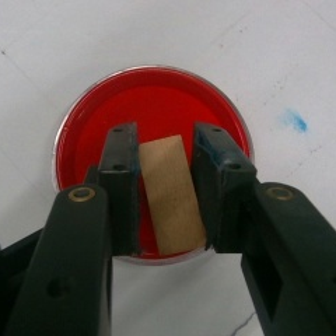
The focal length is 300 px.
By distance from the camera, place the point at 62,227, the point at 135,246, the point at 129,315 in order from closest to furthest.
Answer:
1. the point at 62,227
2. the point at 135,246
3. the point at 129,315

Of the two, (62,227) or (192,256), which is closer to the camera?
(62,227)

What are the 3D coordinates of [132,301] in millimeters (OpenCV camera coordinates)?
(-15, 55, 125)

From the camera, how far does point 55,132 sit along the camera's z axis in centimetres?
13.3

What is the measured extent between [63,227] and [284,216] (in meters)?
0.049

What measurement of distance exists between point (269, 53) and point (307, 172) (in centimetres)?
5.8

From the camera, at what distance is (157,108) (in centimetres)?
12.4

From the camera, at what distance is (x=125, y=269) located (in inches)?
4.97

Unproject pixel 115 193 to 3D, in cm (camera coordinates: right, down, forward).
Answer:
(-1.4, 0.7, 8.0)

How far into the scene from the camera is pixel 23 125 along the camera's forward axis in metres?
0.133

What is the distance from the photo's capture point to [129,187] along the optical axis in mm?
80

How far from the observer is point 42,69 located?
13.8cm

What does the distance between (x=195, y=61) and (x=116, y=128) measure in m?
0.060

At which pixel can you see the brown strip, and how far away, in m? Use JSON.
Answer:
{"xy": [171, 196], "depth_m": 0.102}

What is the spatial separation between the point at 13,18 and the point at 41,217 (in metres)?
0.096

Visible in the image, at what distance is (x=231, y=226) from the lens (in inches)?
3.42

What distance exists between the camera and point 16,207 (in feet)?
0.418

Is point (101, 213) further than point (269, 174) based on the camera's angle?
No
